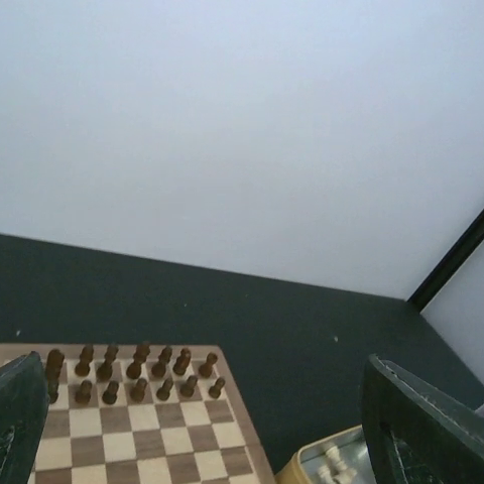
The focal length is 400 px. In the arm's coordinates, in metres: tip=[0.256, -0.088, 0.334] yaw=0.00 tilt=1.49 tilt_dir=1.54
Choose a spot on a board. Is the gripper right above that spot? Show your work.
Board: pixel (197, 439)
Where the gripper would land: below the image
Error right in the image ≈ 0.100 m
Error up in the image ≈ 0.191 m
Image right, in the arm's axes = (cos(yaw), sin(yaw)) = (cos(0.00), sin(0.00)) = (1.000, 0.000)
Image up, in the arm's axes = (-sin(yaw), cos(yaw)) = (0.000, 1.000)
Move = error right · image right + error up · image up = 0.100 · (1.000, 0.000) + 0.191 · (0.000, 1.000) = (0.100, 0.191) m
New position = tip + move = (0.256, -0.088) + (0.100, 0.191) = (0.356, 0.103) m
Length of the move = √(0.100² + 0.191²) = 0.216 m
Lined up (within 0.02 m)? 0.216 ≥ 0.02, so no
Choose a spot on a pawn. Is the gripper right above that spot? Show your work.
Pawn: pixel (163, 392)
Where the gripper would land: below the image
Error right in the image ≈ 0.056 m
Error up in the image ≈ 0.232 m
Image right, in the arm's axes = (cos(yaw), sin(yaw)) = (cos(0.00), sin(0.00)) = (1.000, 0.000)
Image up, in the arm's axes = (-sin(yaw), cos(yaw)) = (0.000, 1.000)
Move = error right · image right + error up · image up = 0.056 · (1.000, 0.000) + 0.232 · (0.000, 1.000) = (0.056, 0.232) m
New position = tip + move = (0.256, -0.088) + (0.056, 0.232) = (0.312, 0.144) m
Length of the move = √(0.056² + 0.232²) = 0.239 m
Lined up (within 0.02 m)? 0.239 ≥ 0.02, so no
